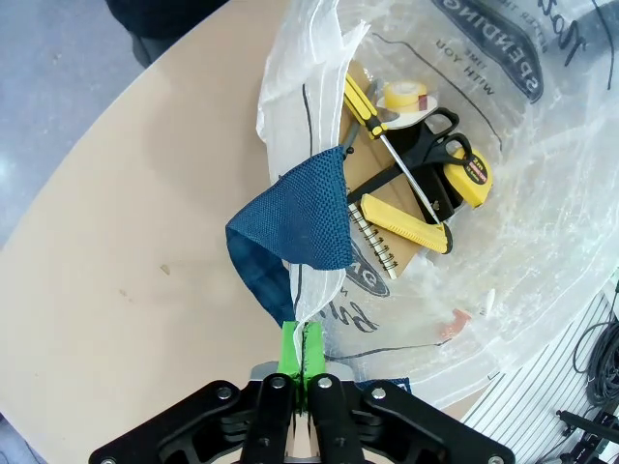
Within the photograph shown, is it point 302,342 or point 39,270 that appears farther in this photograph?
point 39,270

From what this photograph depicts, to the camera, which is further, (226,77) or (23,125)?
(23,125)

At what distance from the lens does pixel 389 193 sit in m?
0.31

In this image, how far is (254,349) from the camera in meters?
0.37

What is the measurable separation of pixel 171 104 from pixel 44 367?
0.37 metres

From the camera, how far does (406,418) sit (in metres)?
0.08

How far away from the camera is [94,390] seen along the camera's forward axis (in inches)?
13.54

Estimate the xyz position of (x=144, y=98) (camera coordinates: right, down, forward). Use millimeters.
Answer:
(-191, -161, 354)

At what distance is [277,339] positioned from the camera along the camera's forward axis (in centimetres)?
36.9

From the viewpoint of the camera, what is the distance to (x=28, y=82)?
1.14m

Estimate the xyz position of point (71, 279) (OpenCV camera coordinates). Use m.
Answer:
(-0.280, 0.050, 0.343)

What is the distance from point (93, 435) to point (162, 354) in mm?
172

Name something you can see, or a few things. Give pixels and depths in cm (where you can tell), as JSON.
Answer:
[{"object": "brown spiral-bound notebook", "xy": [379, 246], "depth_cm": 29.5}, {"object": "yellow-handled screwdriver", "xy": [366, 104], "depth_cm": 29.4}, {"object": "yellow utility knife", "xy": [404, 222], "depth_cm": 30.1}, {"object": "yellow tape measure", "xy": [471, 173]}]

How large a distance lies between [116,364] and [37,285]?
143mm

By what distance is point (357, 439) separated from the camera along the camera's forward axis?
0.243 ft

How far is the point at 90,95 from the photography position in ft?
3.87

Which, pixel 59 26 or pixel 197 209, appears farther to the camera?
pixel 59 26

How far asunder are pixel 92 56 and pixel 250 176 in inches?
55.23
